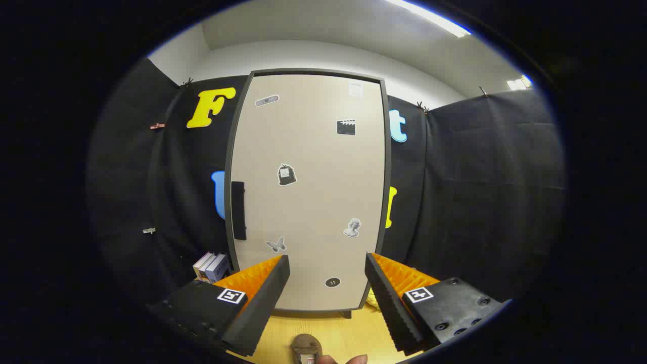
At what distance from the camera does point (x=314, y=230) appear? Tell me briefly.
Depth: 352 millimeters.

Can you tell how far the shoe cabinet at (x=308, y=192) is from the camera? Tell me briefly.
I'd say 344 millimeters.

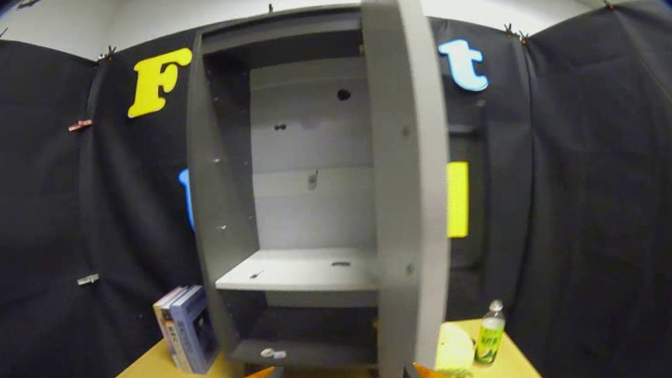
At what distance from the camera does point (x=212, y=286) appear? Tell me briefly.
Depth: 554 millimeters.

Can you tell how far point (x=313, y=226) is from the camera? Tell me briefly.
I'd say 826 millimeters.

